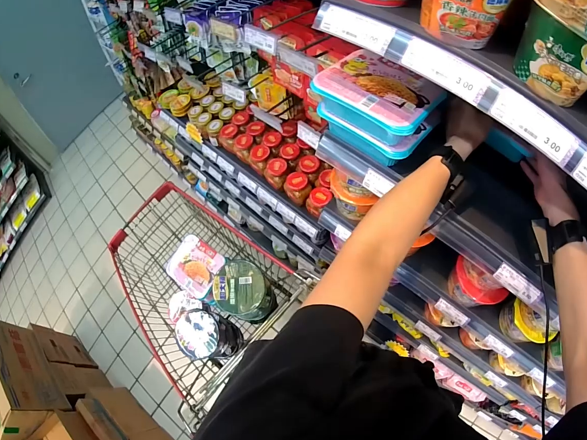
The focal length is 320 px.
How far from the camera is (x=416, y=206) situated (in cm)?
37.8

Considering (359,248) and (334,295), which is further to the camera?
(359,248)

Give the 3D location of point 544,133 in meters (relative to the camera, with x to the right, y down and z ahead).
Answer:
(0.244, -0.097, 0.238)

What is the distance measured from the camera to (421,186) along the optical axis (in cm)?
38.5

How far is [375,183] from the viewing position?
54.6cm

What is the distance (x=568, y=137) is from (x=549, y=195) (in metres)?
0.200

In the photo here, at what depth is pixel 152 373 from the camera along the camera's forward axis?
1.493 meters

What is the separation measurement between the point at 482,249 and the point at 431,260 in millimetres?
289

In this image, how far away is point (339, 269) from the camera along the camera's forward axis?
1.107 feet

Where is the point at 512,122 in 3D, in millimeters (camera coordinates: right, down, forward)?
(214, -107, 257)

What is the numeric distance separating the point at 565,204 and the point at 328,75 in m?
0.427

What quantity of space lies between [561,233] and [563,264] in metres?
0.049

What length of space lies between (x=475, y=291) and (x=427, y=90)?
448mm

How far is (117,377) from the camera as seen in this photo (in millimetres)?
1526

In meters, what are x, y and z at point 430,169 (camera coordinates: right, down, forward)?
(0.183, -0.071, 0.400)

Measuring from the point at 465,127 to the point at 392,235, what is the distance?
24.9 centimetres

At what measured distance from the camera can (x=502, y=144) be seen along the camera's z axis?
50.4 centimetres

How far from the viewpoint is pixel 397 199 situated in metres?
0.378

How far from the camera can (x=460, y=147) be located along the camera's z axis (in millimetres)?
423
